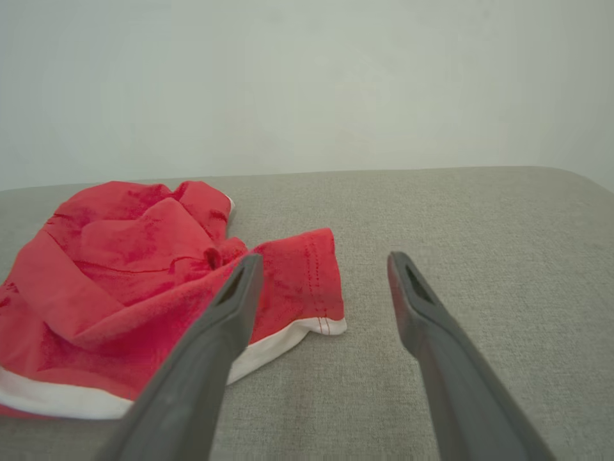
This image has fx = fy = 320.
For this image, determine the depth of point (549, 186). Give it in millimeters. 376 mm
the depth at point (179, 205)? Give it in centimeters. 28.7 cm
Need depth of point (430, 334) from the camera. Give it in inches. 2.9 in
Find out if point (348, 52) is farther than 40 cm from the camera Yes
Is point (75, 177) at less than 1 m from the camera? Yes
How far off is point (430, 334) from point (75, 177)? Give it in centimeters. 88.5 cm
